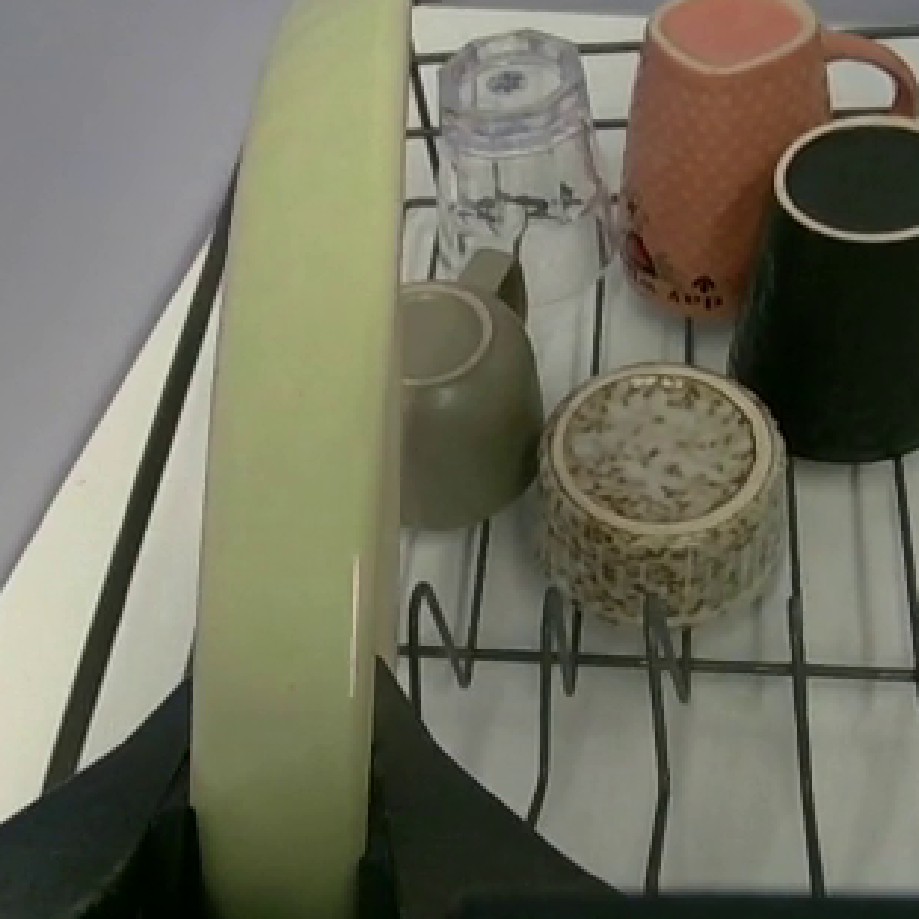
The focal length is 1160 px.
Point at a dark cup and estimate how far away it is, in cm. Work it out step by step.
Position in the image: (852, 345)
Edge pixels: (837, 462), (882, 118)
Span in the image = √((882 − 837)² + (462 − 118)²) = 347 px
Actual span ≈ 9.5 cm
Distance from the camera = focal length × actual span ÷ span in the image = 1160 × 9.5 ÷ 347 = 31.8 cm
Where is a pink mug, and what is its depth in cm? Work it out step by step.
Position in the image: (733, 72)
Edge pixels: (623, 241), (819, 26)
Span in the image = √((819 − 623)² + (241 − 26)²) = 291 px
Actual span ≈ 8.5 cm
Distance from the camera = focal length × actual span ÷ span in the image = 1160 × 8.5 ÷ 291 = 33.9 cm
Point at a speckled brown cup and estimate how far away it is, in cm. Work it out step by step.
Position in the image: (659, 458)
Edge pixels: (541, 496), (784, 496)
Span in the image = 784 − 541 = 243 px
Actual span ≈ 6.4 cm
Distance from the camera = focal length × actual span ÷ span in the image = 1160 × 6.4 ÷ 243 = 30.6 cm
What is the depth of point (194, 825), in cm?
9.0
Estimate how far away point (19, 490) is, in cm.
41.7
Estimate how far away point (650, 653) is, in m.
0.325
